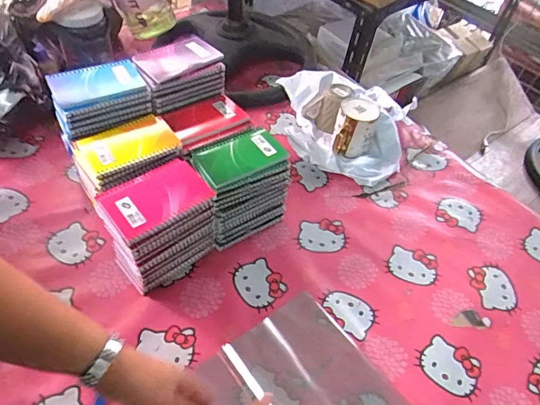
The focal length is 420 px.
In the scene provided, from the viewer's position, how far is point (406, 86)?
1.22 meters

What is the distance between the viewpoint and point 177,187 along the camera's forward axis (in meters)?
0.58

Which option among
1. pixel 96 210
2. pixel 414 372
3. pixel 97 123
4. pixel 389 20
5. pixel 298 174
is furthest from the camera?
pixel 389 20

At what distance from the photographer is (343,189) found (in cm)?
79.6

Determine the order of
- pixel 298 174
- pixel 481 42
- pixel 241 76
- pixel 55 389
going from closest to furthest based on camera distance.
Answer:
1. pixel 55 389
2. pixel 298 174
3. pixel 241 76
4. pixel 481 42

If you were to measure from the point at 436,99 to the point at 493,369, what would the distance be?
995 millimetres

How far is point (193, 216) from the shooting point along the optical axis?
0.58 meters

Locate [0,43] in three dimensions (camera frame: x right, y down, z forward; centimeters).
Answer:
(-46.6, -27.5, 72.5)

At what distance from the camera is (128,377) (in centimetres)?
42.1

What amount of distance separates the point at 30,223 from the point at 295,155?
480 mm

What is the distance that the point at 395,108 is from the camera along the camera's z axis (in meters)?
0.89

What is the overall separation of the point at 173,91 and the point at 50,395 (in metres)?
0.47

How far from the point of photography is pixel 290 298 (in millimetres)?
643

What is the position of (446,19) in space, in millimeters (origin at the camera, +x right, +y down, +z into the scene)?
(673, -697, 1597)

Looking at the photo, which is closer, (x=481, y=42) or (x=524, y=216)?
(x=524, y=216)

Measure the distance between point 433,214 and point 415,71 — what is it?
1.987 ft

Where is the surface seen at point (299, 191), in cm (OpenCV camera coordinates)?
(5.5, -2.1, 78.5)

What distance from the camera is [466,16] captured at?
157.8cm

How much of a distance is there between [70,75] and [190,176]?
0.27 m

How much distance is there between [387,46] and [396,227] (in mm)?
693

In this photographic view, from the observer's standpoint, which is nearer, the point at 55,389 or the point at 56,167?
the point at 55,389

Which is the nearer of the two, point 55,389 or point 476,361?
point 55,389

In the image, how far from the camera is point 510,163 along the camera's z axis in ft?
4.47
